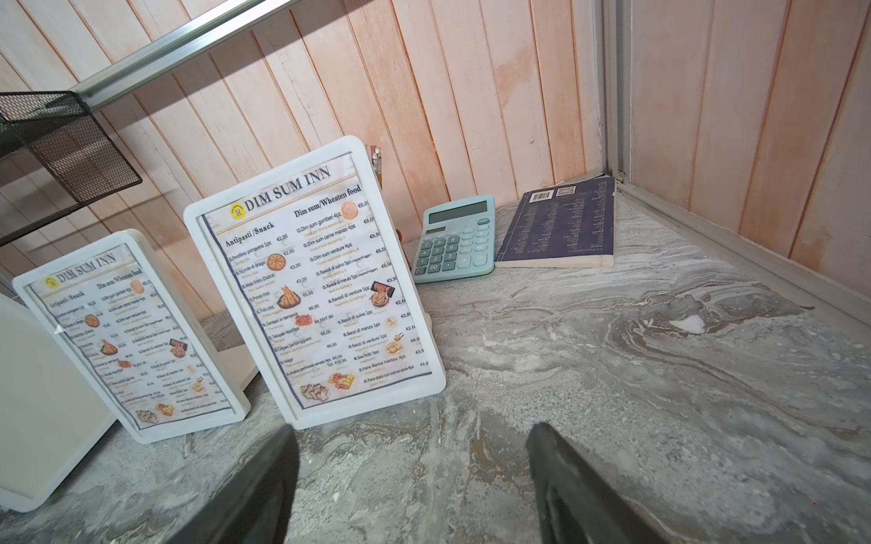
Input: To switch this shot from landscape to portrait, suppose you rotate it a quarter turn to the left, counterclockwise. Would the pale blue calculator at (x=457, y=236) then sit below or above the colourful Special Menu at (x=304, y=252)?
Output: above
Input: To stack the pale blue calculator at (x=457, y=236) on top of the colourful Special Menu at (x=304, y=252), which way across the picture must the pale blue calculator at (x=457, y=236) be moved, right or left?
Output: left
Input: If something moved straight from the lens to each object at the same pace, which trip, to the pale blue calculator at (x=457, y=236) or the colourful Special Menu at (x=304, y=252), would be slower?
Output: the pale blue calculator
